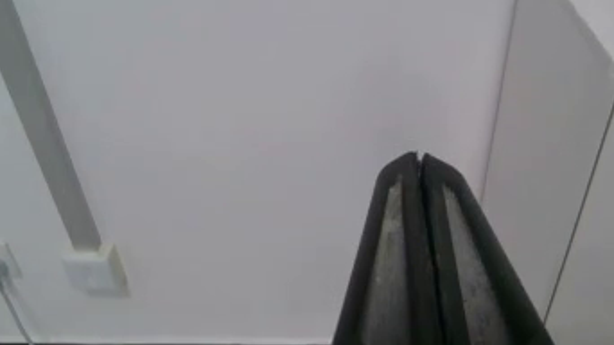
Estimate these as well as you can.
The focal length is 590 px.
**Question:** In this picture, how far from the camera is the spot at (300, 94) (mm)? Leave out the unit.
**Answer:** 679

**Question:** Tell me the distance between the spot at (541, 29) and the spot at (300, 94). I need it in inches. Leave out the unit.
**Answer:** 10.9

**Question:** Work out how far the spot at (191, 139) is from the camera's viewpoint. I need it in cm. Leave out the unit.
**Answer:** 72.0

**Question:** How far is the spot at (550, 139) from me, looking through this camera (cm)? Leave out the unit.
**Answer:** 48.7

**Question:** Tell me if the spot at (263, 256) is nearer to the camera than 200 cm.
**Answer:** yes

